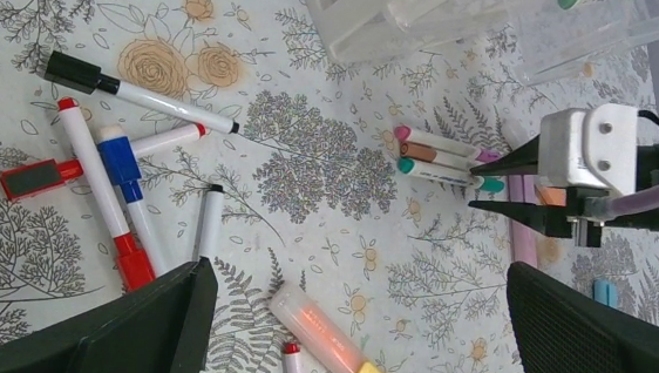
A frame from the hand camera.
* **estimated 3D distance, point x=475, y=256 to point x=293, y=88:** 8.4in
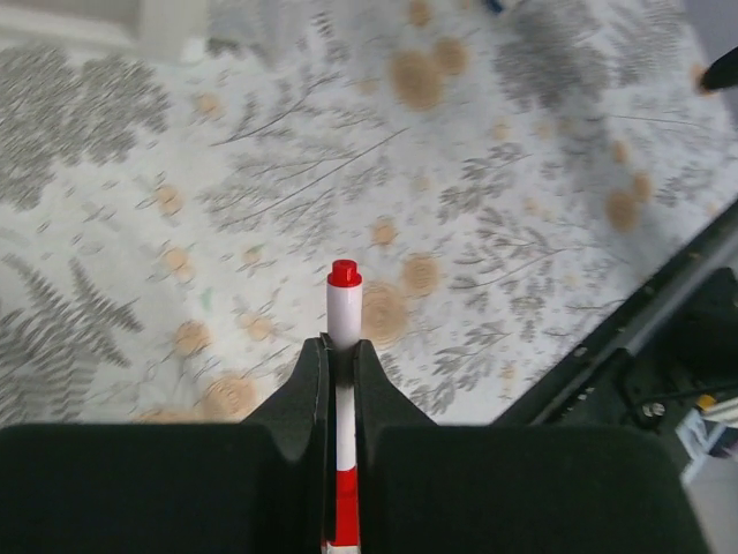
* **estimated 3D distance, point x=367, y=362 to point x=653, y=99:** 19.7in
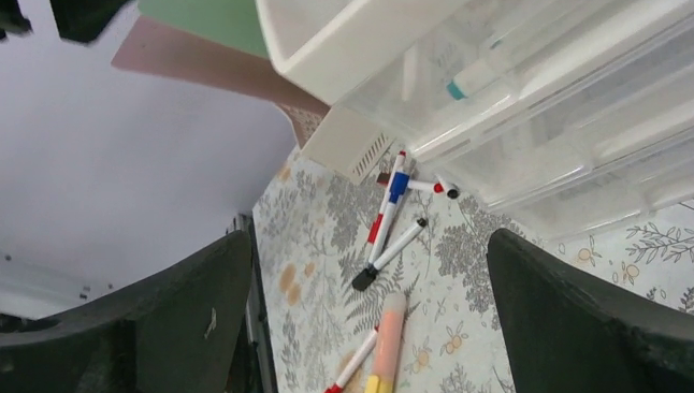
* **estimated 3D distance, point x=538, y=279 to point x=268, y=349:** 21.7in
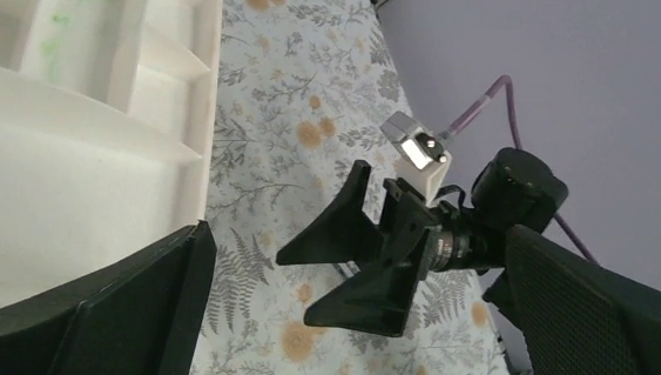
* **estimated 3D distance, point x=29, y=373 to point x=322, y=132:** 25.3in
